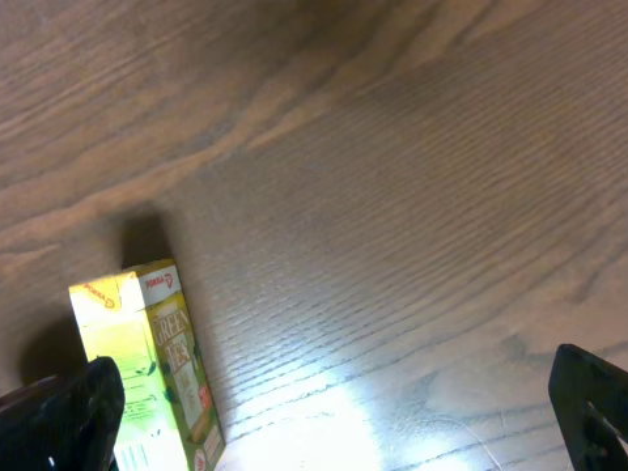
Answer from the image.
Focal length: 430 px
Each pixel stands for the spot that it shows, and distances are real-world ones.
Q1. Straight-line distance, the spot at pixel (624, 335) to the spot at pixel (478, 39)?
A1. About 209 mm.

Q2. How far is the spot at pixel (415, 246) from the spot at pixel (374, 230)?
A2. Roughly 28 mm in a straight line.

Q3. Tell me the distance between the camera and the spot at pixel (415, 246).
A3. Somewhere near 268 mm.

